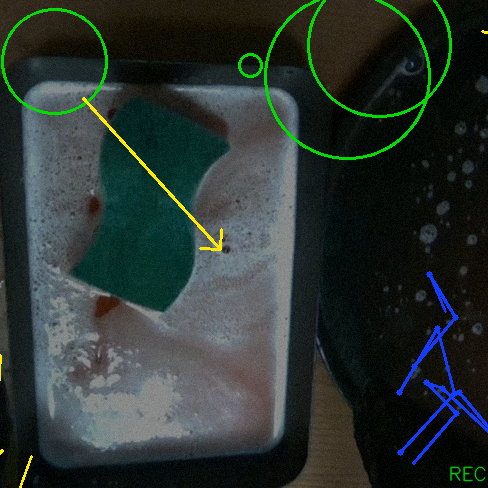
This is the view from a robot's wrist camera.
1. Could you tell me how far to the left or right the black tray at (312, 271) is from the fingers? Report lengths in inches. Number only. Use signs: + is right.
3
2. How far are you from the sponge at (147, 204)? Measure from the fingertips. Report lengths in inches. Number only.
7
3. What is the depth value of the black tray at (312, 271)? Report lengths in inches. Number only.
12
